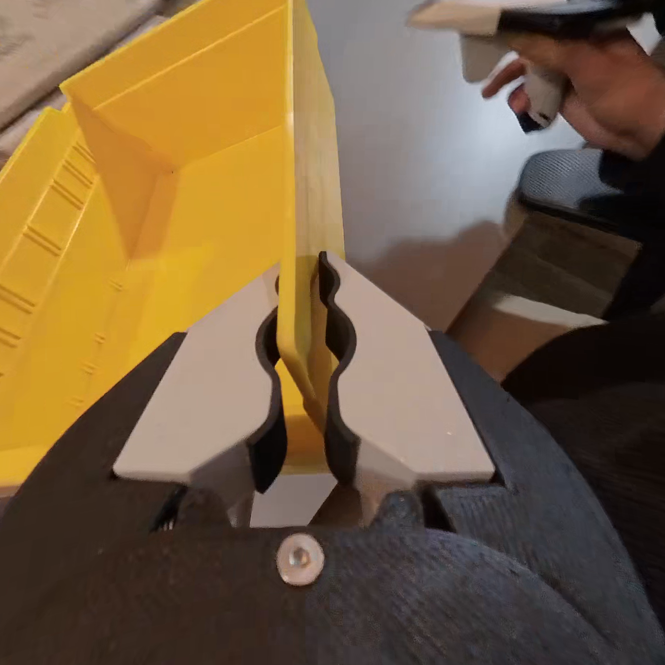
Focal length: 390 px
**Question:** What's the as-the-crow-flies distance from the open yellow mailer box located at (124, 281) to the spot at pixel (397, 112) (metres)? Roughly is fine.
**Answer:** approximately 0.38m

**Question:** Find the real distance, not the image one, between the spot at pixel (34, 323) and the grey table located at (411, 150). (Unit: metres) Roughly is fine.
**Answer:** approximately 0.40m

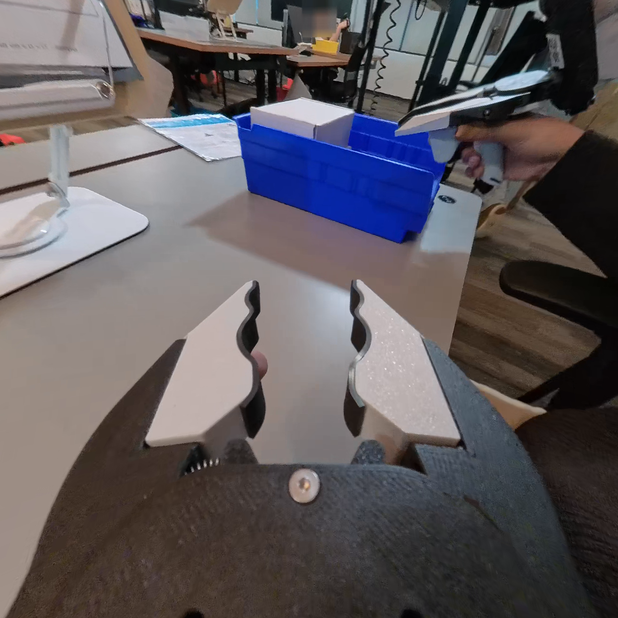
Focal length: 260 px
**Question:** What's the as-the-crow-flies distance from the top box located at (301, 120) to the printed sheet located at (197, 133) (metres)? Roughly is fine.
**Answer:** approximately 0.38m

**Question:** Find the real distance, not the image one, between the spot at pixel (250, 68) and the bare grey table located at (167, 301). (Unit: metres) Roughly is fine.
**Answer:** approximately 2.76m

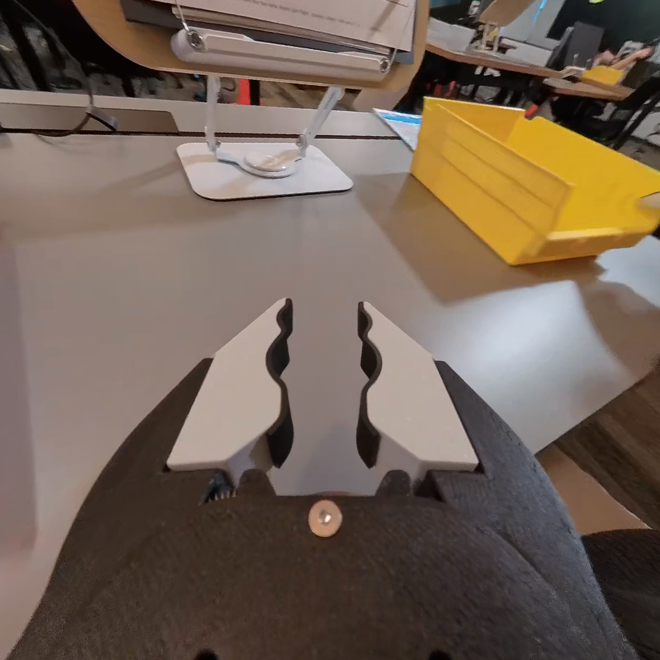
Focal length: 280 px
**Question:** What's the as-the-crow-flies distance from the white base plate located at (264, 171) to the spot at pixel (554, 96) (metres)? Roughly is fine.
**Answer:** approximately 3.30m

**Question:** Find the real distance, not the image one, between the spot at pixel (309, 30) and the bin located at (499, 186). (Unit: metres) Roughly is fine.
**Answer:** approximately 0.26m

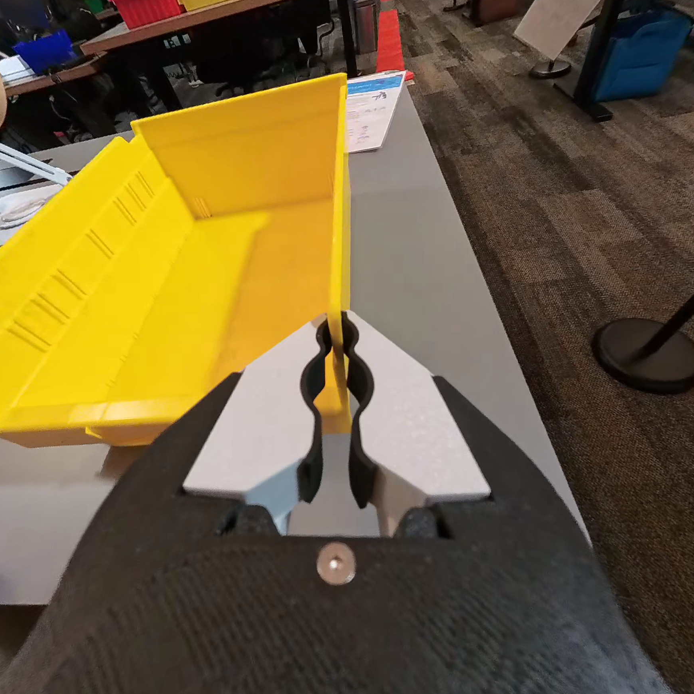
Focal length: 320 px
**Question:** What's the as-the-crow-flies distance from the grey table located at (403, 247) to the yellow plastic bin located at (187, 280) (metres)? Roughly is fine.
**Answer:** approximately 0.20m

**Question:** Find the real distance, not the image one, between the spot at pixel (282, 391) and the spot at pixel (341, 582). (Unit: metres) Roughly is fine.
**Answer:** approximately 0.05m

